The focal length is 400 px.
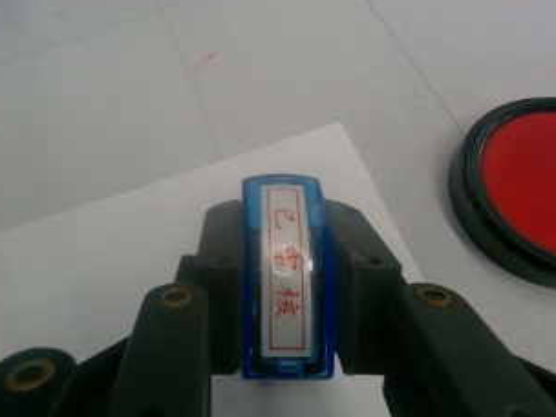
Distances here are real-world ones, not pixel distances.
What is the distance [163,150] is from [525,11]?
0.17m

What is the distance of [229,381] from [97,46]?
160 mm

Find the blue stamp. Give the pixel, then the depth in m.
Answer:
(288, 275), 0.082 m

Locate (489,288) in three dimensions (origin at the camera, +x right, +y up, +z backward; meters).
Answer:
(0.070, -0.027, -0.139)

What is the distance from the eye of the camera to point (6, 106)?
169mm

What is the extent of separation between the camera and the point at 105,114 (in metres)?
0.17

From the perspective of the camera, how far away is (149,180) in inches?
6.08

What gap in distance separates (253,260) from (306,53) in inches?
4.97

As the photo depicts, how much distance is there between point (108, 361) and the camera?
64 millimetres

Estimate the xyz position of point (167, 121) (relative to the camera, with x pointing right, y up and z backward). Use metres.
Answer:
(-0.047, 0.037, -0.165)

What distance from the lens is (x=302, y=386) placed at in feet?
0.41

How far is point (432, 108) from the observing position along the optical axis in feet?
0.55

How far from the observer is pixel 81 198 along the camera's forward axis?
0.15m

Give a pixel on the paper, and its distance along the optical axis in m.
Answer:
(114, 267), 0.140 m

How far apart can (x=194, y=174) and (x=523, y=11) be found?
0.542 feet

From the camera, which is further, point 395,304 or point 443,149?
point 443,149

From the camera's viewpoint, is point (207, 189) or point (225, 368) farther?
point (207, 189)

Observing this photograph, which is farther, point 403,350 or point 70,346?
point 70,346

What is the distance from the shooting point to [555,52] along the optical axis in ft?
0.59
